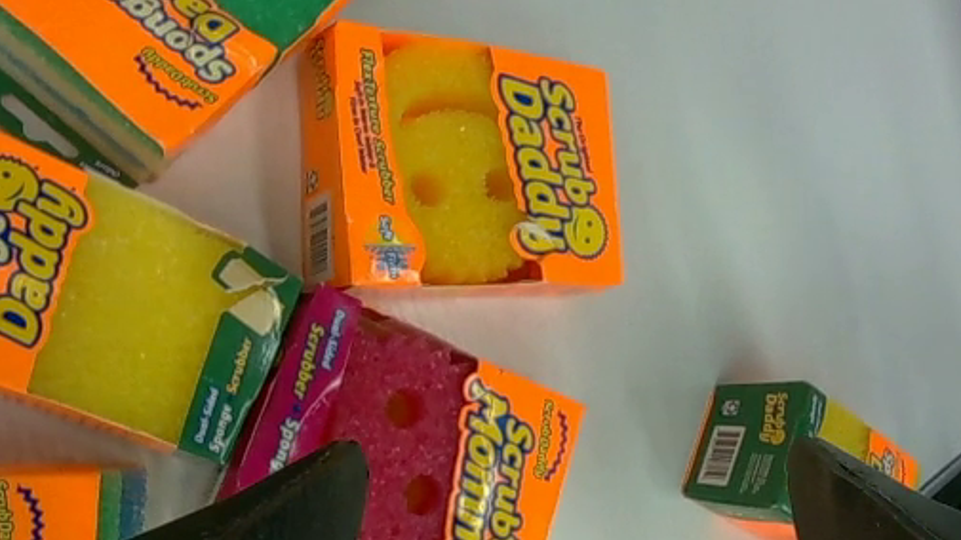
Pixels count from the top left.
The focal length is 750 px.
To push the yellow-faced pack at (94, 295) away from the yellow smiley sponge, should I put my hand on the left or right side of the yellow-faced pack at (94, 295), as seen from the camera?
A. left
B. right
B
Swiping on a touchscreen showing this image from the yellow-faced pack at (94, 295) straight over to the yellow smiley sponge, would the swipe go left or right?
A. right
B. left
A
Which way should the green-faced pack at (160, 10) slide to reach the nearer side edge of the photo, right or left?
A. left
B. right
A
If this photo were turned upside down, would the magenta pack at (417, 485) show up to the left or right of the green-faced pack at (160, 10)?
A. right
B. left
B
